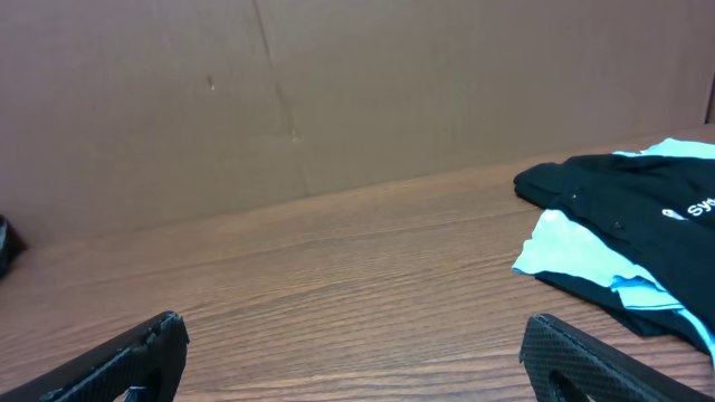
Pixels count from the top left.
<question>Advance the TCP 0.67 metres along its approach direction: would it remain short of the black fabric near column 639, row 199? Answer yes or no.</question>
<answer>No</answer>
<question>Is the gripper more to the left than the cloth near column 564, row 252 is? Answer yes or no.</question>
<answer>Yes</answer>
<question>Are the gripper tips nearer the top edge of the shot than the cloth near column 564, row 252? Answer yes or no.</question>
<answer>No</answer>
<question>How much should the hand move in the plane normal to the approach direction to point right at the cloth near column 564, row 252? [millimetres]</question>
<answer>209 millimetres to the right, 127 millimetres down</answer>
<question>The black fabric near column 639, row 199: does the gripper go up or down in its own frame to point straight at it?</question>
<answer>Down</answer>
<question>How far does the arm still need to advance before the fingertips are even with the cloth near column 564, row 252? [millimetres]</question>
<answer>236 millimetres</answer>
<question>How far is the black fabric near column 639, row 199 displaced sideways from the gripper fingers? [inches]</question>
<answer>12.1 inches to the right</answer>
